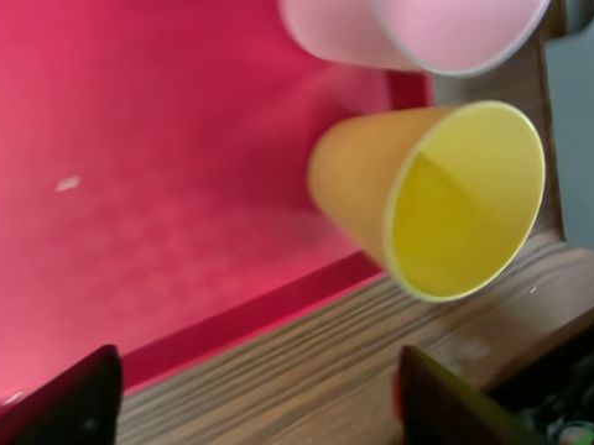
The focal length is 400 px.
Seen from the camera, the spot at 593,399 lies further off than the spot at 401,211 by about 5 inches.
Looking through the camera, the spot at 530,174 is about 7 inches away.
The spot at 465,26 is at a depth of 6 inches.
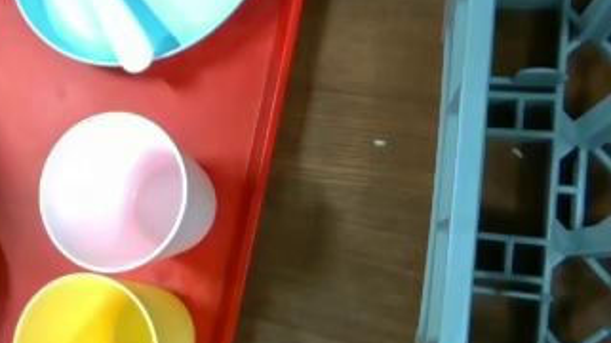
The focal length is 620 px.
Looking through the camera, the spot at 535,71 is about 12 inches away.
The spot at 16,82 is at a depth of 16 inches.
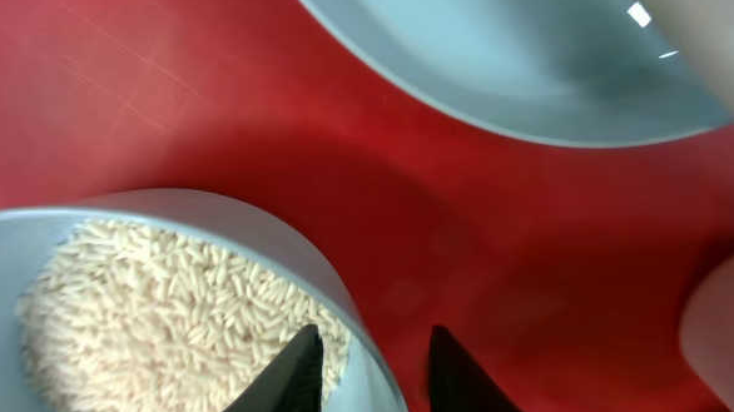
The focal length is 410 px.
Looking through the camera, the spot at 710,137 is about 5 inches away.
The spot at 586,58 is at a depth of 4 inches.
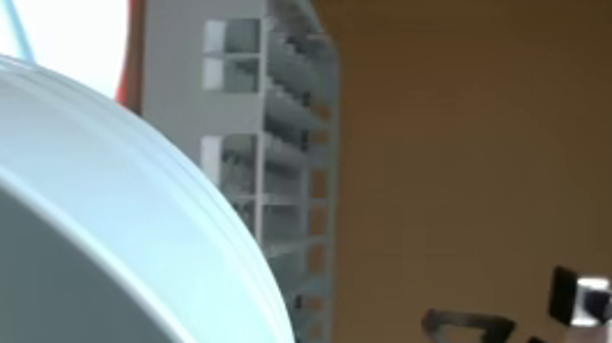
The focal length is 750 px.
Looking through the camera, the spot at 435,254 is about 41 inches away.
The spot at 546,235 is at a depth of 39 inches.
